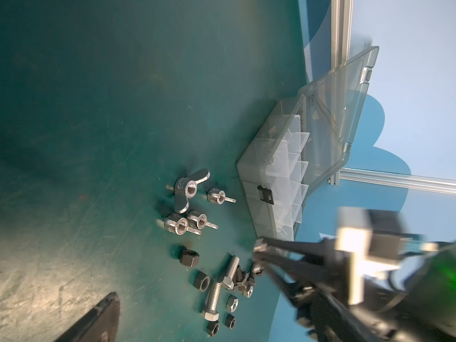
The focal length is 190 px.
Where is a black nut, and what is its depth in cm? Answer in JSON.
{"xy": [189, 257], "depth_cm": 21.5}
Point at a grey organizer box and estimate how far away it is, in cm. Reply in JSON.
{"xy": [298, 151], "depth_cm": 34.3}
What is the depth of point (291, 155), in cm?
33.7
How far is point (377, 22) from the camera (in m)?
0.367
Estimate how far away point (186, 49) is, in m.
0.180
